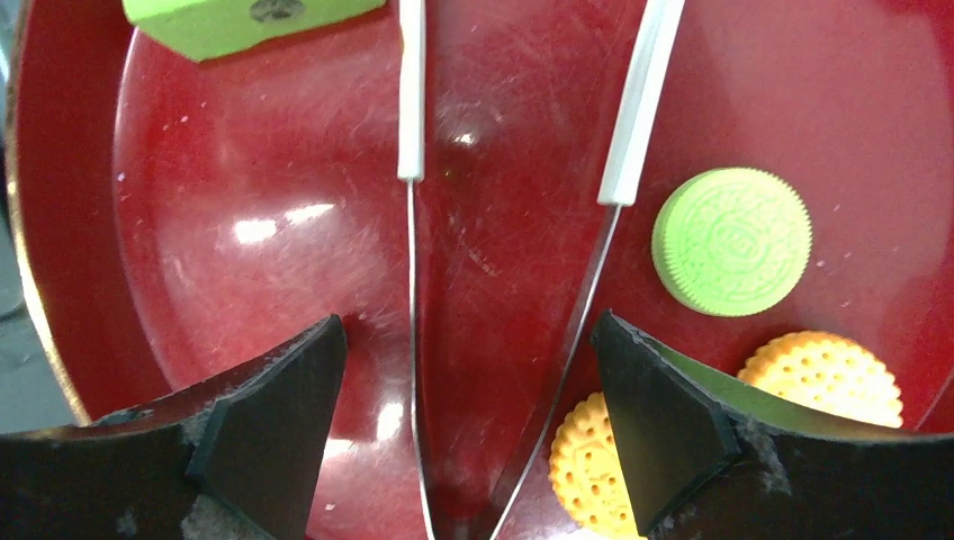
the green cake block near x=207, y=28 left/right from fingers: 72 millimetres left.
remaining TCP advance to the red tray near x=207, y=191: 35 millimetres.
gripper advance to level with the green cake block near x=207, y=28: 54 millimetres.
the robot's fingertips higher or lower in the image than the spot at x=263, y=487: Higher.
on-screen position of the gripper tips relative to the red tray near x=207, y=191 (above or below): Below.
